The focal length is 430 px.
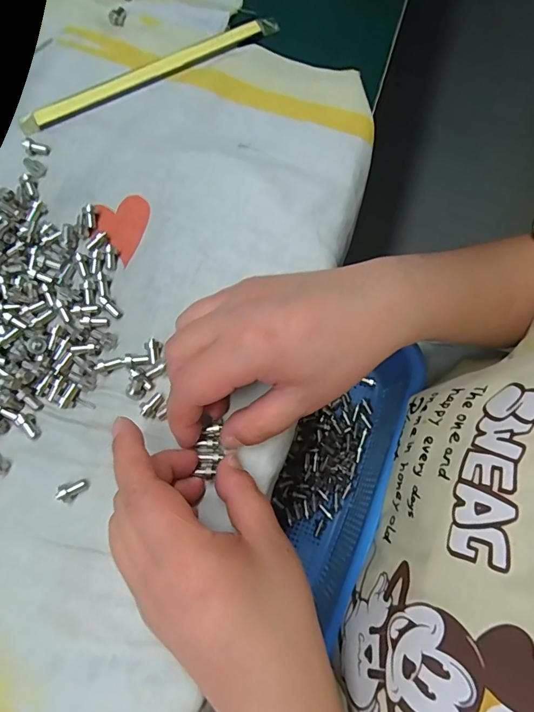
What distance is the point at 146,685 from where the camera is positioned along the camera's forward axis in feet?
0.713

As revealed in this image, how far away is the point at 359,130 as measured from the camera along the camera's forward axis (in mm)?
301

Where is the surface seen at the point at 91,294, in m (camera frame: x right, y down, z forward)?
(-0.108, -0.038, 0.265)

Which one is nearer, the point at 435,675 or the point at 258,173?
the point at 435,675

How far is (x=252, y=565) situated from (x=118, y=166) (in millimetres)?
260

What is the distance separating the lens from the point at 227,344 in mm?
201

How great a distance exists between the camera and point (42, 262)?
26.8 centimetres

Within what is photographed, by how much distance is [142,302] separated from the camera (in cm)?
27.0

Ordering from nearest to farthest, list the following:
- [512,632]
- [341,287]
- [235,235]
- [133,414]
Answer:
1. [512,632]
2. [341,287]
3. [133,414]
4. [235,235]

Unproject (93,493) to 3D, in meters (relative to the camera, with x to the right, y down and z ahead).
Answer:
(-0.096, 0.077, 0.240)

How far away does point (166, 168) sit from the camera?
0.289 m

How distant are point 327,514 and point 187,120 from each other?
32.6cm

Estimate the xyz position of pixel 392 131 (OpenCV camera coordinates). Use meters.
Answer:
(0.396, -0.711, 1.365)

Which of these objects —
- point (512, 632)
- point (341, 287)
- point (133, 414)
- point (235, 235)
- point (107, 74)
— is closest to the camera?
point (512, 632)

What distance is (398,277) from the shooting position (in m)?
0.217

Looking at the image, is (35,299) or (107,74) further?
(107,74)

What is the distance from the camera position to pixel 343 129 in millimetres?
302

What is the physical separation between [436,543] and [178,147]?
28.5 cm

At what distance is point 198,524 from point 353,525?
0.743 feet

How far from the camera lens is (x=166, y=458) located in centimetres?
22.4

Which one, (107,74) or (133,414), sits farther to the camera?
(107,74)

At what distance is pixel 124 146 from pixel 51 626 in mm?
291

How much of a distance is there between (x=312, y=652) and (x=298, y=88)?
350 mm
